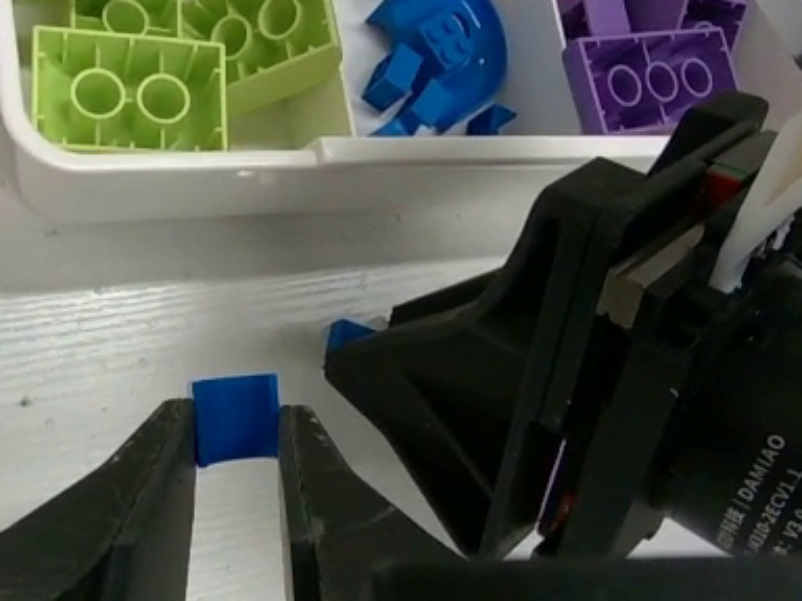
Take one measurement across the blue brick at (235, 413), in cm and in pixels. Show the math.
Physical size ~ 1.5 cm
Edges: (232, 376), (240, 457)
Size in pixels = sqrt((240 - 232)**2 + (457 - 376)**2) = 81 px
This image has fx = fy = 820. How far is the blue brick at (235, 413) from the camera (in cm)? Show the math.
Distance from the camera = focal length * physical size / size in pixels = 820 * 1.5 / 81 = 15.2 cm
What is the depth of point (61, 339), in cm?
22.9
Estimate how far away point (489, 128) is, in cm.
27.7
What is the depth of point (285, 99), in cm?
25.9
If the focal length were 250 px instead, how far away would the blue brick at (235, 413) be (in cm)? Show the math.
Distance from the camera = focal length * physical size / size in pixels = 250 * 1.5 / 81 = 4.6 cm
